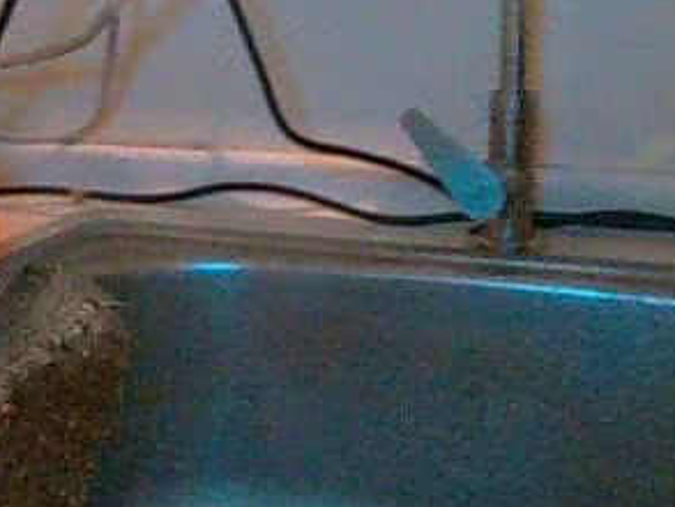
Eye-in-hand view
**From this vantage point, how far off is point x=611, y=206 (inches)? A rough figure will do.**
21 inches

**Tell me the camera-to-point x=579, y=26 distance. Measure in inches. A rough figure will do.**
20 inches

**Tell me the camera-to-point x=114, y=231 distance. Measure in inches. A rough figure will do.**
22 inches

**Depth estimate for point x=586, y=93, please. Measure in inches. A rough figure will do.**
20 inches

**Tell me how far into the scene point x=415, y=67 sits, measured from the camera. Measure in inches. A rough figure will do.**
21 inches

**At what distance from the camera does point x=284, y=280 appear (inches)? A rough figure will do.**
20 inches

